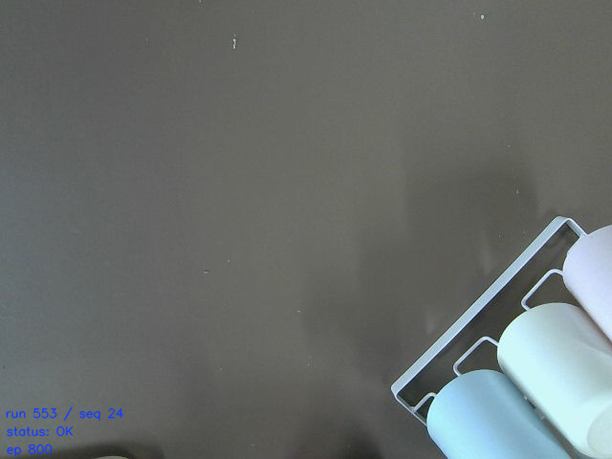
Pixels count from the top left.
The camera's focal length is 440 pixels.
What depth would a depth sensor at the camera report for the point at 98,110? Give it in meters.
0.360 m

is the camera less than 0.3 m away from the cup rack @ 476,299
no

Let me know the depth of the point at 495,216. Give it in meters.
0.401 m

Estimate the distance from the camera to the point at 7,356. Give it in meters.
0.387 m

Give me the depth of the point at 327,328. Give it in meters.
0.406 m

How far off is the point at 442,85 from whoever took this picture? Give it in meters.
0.378 m

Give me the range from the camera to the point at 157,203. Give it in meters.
0.376 m

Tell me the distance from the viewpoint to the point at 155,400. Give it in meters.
0.405 m

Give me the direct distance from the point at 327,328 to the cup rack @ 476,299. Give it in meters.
0.141 m

